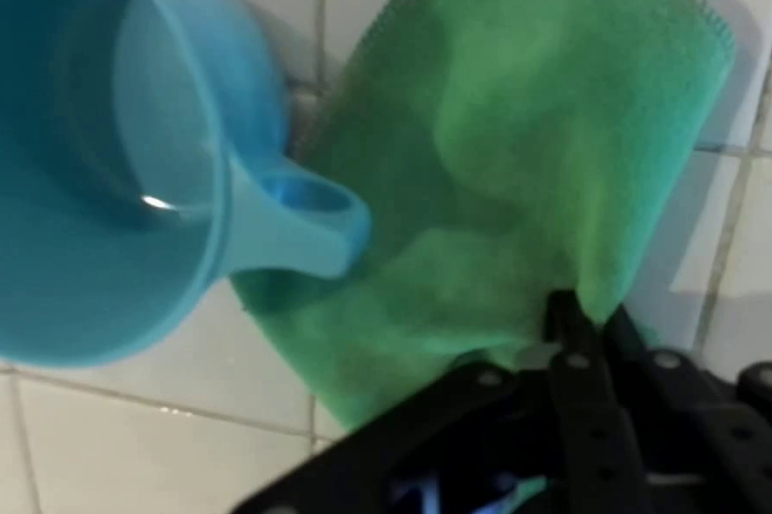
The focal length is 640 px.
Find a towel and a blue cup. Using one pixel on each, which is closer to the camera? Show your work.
Towel: pixel (518, 102), depth ≈ 15.6 cm
Blue cup: pixel (109, 187), depth ≈ 18.4 cm
Comparison: 15.6 < 18.4
Answer: towel
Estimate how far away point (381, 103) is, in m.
0.162
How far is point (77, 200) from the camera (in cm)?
17.7
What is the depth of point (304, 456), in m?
0.219
